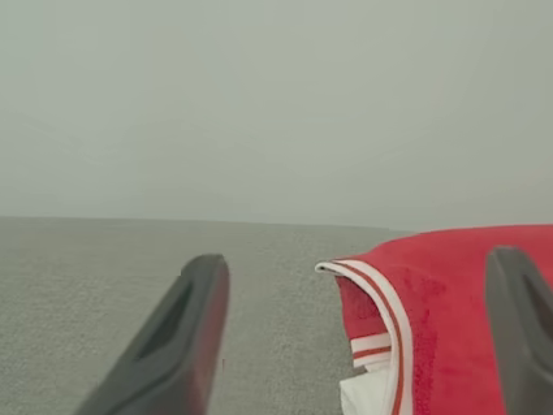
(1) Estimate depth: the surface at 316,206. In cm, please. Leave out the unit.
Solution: 71.2
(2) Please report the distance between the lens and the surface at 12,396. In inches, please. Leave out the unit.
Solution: 13.7
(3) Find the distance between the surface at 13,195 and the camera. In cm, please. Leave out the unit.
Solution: 82.1
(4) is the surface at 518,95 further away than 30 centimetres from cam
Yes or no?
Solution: yes
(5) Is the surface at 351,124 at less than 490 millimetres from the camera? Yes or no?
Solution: no
